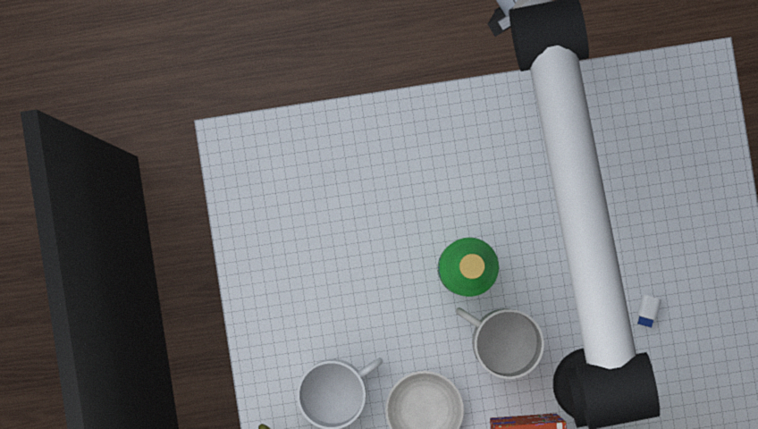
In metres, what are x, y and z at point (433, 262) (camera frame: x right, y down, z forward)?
(0.074, 0.065, 2.863)

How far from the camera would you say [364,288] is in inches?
112.74

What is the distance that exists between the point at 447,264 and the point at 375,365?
21.5 centimetres

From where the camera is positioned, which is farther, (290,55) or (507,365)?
(290,55)

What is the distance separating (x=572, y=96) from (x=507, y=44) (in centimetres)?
99.5

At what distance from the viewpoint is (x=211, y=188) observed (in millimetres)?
2871

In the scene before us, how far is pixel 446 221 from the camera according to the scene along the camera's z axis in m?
2.865

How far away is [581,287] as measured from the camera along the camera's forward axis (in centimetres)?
245.3

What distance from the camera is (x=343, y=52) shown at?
3.481 metres

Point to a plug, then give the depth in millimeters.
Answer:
(648,310), 2840 millimeters

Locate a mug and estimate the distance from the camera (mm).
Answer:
(506, 341), 2855 mm

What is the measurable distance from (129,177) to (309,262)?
559 mm

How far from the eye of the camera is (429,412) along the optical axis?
285.3cm

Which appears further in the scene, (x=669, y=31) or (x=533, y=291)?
(x=669, y=31)

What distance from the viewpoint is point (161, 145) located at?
11.417 feet

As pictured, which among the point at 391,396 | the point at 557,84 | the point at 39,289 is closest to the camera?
the point at 557,84

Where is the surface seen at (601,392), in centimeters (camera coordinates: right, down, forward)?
(25.5, 20.5, 241.1)

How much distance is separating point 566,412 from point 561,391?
1.13 inches

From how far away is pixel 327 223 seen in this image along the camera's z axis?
286.7cm
